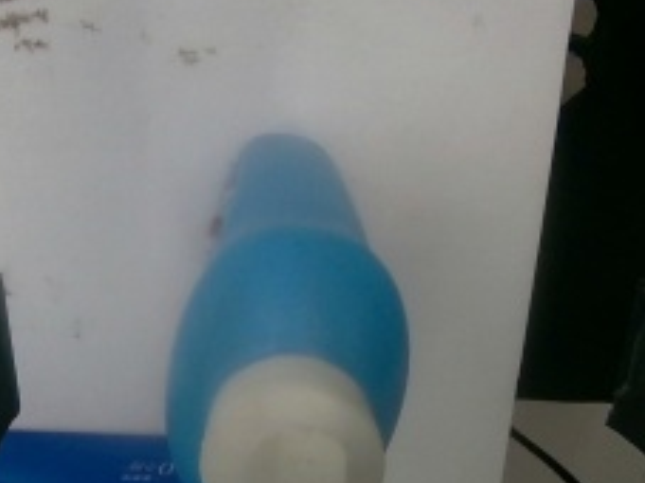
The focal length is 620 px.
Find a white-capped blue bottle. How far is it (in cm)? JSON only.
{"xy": [291, 336], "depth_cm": 11.7}
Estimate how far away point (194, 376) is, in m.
0.12
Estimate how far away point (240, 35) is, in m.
0.26
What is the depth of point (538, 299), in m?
0.41
